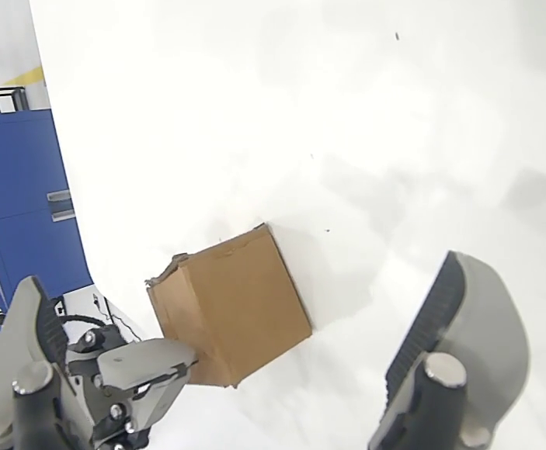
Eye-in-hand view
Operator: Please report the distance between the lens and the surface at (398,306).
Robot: 22.4 centimeters
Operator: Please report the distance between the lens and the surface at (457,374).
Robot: 7.4 centimeters
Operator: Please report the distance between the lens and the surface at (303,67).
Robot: 23.0 centimeters
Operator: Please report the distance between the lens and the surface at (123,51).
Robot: 37.4 centimeters
